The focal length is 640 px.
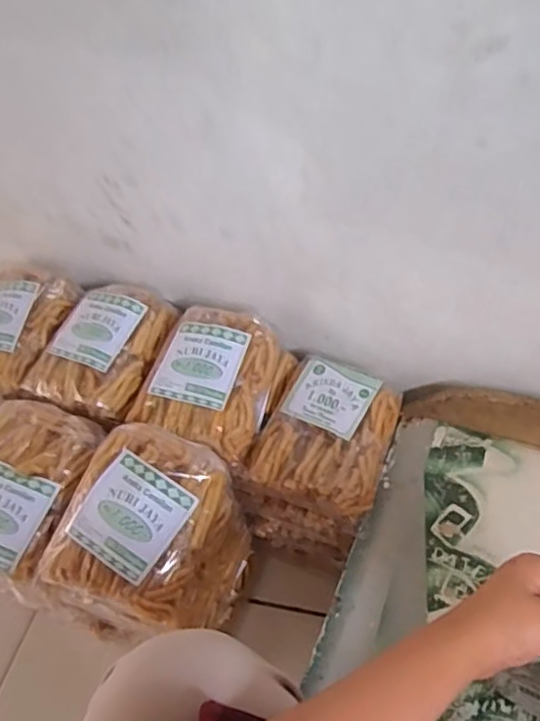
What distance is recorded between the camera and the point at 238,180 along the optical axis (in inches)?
25.90

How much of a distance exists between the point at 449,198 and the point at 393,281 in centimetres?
12.1

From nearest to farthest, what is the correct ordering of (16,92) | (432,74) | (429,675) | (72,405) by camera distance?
1. (429,675)
2. (432,74)
3. (16,92)
4. (72,405)

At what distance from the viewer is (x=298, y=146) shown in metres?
0.596

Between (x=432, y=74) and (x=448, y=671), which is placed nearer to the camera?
(x=448, y=671)

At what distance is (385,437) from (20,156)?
511mm

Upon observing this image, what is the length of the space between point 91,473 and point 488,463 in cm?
42.6

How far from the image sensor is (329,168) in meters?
0.599

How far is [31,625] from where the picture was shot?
849 millimetres

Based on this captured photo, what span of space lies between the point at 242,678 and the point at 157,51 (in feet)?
1.656

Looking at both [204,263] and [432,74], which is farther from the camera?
[204,263]

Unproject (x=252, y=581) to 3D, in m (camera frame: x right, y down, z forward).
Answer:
(-0.022, 0.290, 0.812)

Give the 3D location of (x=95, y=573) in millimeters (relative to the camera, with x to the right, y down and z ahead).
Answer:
(-166, 206, 611)

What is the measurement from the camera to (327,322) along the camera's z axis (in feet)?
2.462

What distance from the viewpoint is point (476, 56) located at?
47.6 centimetres

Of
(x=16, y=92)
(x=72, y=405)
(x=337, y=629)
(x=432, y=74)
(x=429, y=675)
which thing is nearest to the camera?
(x=429, y=675)

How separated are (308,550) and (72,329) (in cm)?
39.4

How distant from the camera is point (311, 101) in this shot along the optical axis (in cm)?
55.5

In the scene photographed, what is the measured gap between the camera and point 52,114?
2.285 feet

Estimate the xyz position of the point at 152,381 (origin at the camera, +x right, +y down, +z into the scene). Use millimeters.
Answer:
(-132, 28, 752)

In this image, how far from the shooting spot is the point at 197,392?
72.8 centimetres

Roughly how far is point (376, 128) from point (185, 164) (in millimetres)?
212

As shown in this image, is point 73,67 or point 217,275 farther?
point 217,275
